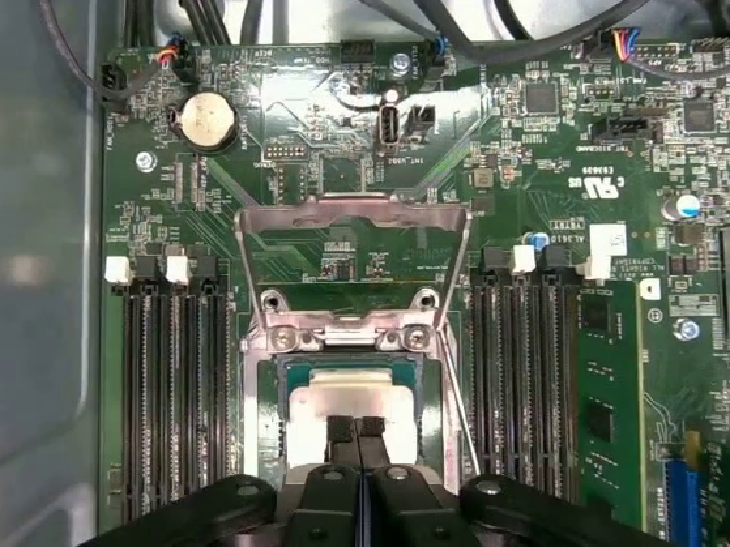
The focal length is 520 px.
Q: Looking at the picture, would you say the motherboard at (538, 182) is left or right of the coin cell battery?
A: left
B: right
A: B
Q: Is the coin cell battery narrow enough to be grasped by fingers that can open only to 1 cm?
A: No
B: Yes
A: A
